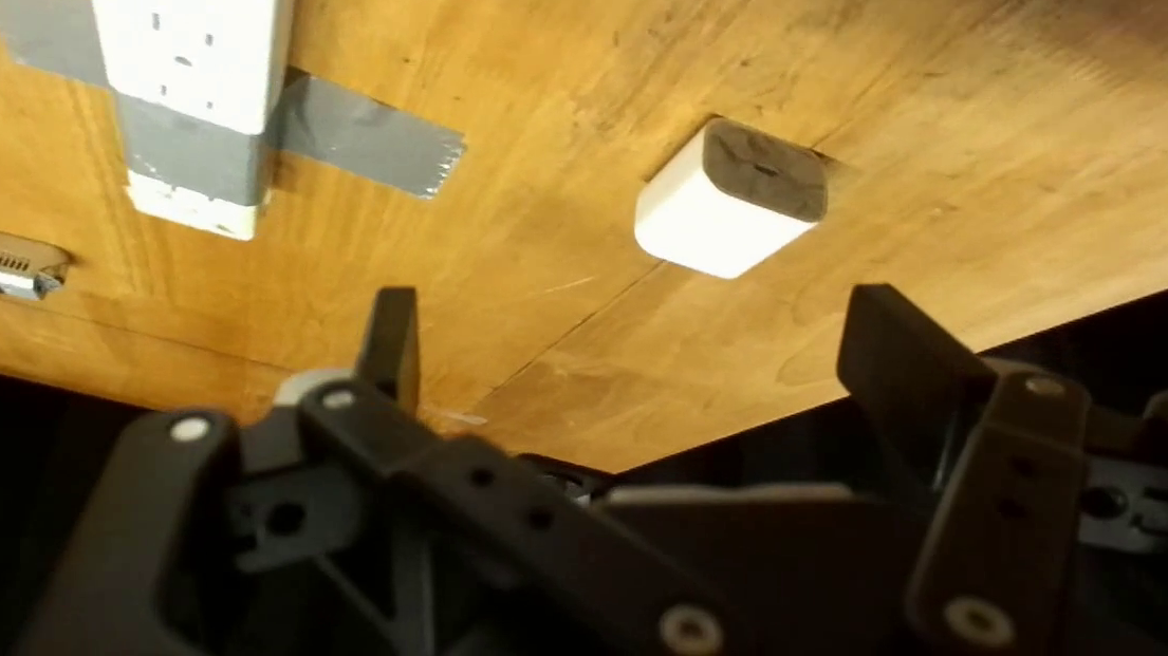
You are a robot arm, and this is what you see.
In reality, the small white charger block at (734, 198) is 4.9 cm wide.
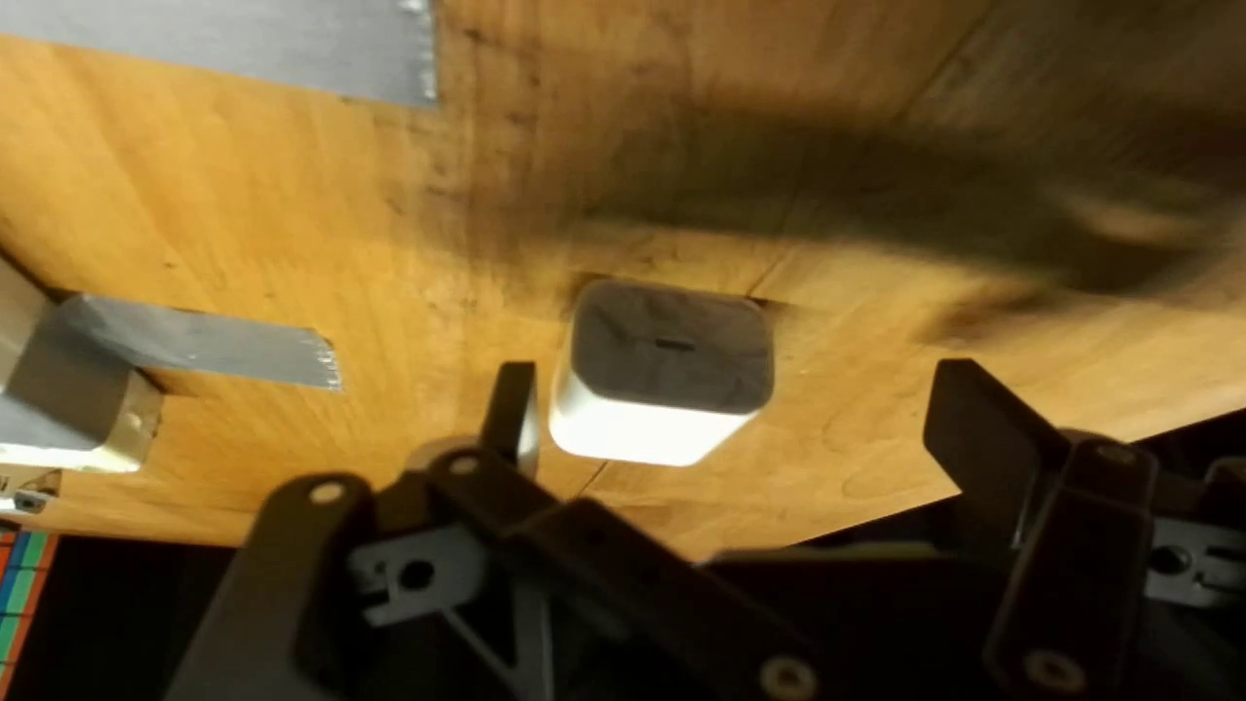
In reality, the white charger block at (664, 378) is 4.4 cm wide.
